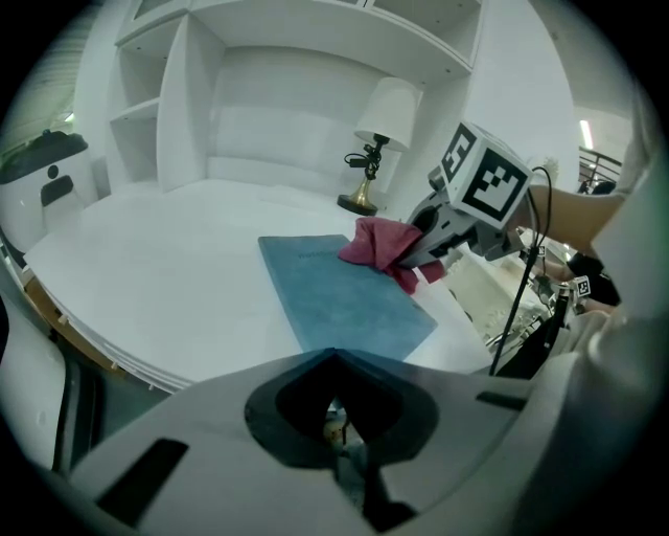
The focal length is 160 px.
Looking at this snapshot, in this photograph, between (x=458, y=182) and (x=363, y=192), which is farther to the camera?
(x=363, y=192)

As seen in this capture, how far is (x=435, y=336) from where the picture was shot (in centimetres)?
15.9

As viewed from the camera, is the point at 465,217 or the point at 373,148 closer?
the point at 465,217

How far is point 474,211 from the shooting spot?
0.336ft

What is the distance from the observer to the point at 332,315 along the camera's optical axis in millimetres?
143

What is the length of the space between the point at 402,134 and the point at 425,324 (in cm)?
41.9

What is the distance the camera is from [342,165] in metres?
0.524

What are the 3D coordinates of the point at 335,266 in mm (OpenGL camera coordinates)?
(0, 3, -205)

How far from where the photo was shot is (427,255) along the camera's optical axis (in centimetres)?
18.6

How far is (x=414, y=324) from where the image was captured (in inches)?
6.31

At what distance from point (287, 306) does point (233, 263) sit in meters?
0.089

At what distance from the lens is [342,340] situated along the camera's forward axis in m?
0.125

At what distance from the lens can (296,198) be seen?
439mm

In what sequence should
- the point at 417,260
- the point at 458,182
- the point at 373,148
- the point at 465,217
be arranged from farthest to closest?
the point at 373,148 > the point at 417,260 > the point at 465,217 > the point at 458,182

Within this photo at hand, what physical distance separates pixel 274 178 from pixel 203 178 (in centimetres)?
27.4

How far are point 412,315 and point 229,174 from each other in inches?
27.01

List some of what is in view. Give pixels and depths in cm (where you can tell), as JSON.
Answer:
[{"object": "white shade", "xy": [389, 110]}, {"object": "cloth", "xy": [382, 244], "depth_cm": 20.1}]

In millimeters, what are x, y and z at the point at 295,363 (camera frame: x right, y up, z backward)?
(-23, -56, -84)
